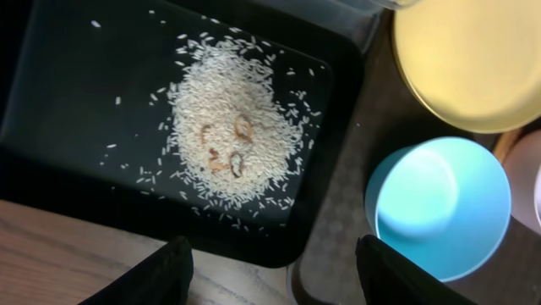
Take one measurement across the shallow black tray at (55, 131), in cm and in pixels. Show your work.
Real span: about 26.7 cm
Opposite edges: (12, 71), (337, 154)
Apparent span = sqrt((337 - 12)^2 + (154 - 71)^2) = 335 px
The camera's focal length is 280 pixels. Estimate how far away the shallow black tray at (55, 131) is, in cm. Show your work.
Depth = focal length * real span / apparent span = 280 * 26.7 / 335 = 22.3 cm
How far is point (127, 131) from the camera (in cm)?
23.0
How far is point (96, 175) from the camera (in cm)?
23.2
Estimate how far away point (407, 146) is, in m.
0.261
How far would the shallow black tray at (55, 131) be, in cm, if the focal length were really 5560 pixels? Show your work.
Depth = focal length * real span / apparent span = 5560 * 26.7 / 335 = 443.1 cm
